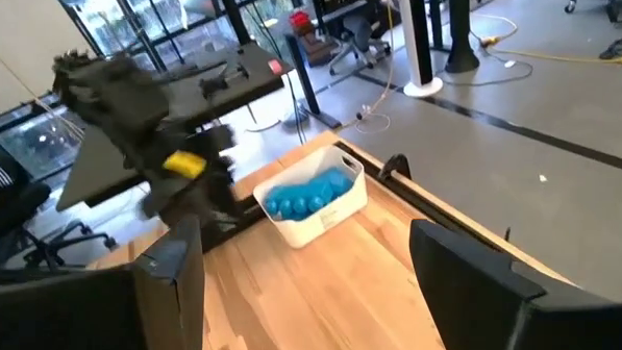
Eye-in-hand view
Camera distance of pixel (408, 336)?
About 44.4 centimeters.
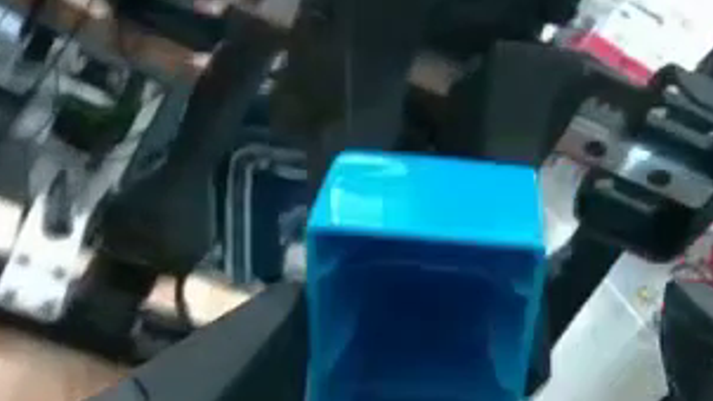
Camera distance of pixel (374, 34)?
About 18.1 centimeters.
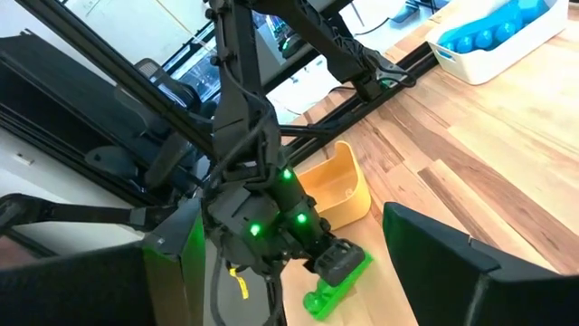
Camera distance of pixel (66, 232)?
About 255.0 centimeters.
